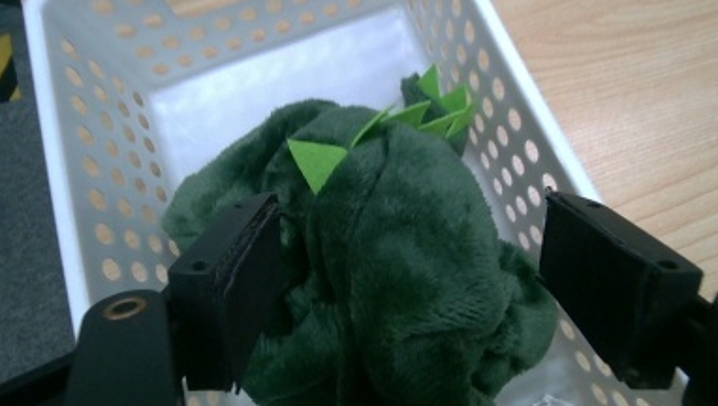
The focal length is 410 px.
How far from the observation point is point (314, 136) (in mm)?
137

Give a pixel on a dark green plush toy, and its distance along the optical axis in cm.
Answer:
(395, 252), 10.7 cm

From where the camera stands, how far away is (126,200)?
0.175 metres

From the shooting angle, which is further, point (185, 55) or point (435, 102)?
point (185, 55)

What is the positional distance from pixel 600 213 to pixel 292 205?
0.317ft

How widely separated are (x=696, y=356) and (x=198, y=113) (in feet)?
0.760

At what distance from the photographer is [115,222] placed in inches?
6.38

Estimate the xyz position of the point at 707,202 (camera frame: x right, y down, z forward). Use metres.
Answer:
(0.178, 0.000, 0.201)

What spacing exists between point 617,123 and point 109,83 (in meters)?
0.260

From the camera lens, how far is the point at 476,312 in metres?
0.100

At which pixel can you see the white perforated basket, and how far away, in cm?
(87,111), 17.1 cm

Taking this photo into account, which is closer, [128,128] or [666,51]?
[128,128]

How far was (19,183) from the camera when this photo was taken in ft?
2.919

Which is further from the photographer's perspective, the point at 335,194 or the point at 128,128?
the point at 128,128

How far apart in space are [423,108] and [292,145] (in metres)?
0.048

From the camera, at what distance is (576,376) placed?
0.181 m

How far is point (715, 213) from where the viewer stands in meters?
0.199

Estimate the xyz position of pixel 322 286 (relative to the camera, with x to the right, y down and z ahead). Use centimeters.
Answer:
(-1.4, 3.1, 15.5)

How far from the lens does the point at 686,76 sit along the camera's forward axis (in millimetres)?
218
